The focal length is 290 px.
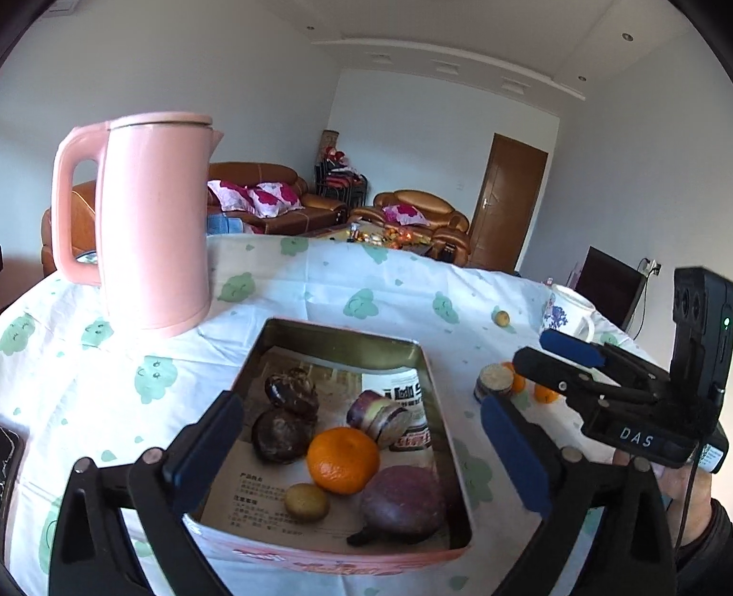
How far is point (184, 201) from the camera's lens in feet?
0.752

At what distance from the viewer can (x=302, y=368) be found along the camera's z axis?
10.49 inches

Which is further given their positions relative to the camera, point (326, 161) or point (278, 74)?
point (326, 161)

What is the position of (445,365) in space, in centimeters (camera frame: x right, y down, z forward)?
(9.3, 7.9, 32.7)

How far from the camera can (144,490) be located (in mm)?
43

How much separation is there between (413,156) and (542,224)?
2.149 m

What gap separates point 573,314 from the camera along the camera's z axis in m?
0.414

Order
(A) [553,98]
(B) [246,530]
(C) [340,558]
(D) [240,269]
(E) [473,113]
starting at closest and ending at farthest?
(C) [340,558] → (B) [246,530] → (D) [240,269] → (A) [553,98] → (E) [473,113]

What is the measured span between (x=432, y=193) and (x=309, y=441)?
442.5 centimetres

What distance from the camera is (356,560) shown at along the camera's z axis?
9.0 cm

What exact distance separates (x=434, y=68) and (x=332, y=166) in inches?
86.08

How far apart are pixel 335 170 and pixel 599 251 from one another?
353.8cm

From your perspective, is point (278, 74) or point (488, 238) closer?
point (278, 74)

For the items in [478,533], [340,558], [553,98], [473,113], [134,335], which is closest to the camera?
[340,558]

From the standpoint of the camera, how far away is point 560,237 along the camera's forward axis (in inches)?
108.90

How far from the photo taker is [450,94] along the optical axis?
3.522 m

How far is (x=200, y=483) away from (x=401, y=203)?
13.328 ft

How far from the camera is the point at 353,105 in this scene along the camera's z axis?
156.75 inches

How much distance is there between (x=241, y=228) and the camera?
4.771ft

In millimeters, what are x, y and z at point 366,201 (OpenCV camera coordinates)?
(7, -1533, 4446)

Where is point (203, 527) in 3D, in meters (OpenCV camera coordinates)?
(-0.075, 0.104, 0.086)

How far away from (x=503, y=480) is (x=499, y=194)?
4.494 meters

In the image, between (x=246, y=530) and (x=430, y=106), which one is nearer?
(x=246, y=530)
